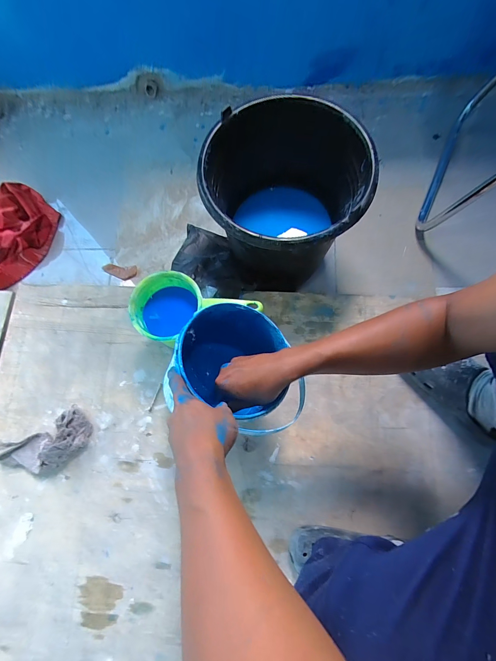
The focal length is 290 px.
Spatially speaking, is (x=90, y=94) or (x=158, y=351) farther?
(x=90, y=94)

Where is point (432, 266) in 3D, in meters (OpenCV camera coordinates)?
(0.465, -0.146, 0.776)

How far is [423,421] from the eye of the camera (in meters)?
0.570

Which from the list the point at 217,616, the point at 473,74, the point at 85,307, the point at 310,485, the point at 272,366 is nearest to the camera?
the point at 217,616

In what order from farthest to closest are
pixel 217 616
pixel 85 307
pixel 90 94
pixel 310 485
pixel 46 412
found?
pixel 90 94 → pixel 85 307 → pixel 46 412 → pixel 310 485 → pixel 217 616

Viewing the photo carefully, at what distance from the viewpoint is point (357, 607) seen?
7.10 inches

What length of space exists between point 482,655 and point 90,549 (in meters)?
0.608

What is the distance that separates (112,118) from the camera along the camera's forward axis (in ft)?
3.263

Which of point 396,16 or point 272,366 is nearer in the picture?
point 272,366

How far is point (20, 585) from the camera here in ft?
1.549

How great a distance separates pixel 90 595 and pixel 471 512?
2.101ft

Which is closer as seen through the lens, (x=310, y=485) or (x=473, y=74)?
(x=310, y=485)

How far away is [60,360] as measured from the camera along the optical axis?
2.092 feet

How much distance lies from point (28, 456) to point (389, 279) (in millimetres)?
912

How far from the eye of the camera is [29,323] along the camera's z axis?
0.674 meters

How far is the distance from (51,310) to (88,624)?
0.640 metres

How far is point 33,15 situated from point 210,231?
770 millimetres

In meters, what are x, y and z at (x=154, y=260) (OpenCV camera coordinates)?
(-0.252, -0.171, 0.823)

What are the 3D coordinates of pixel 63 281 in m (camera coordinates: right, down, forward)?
(-0.500, -0.117, 0.821)

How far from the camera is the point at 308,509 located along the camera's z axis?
51.3 centimetres

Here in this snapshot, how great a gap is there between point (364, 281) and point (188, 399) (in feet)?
1.988

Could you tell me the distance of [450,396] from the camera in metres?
0.539

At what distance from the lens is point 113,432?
580 millimetres
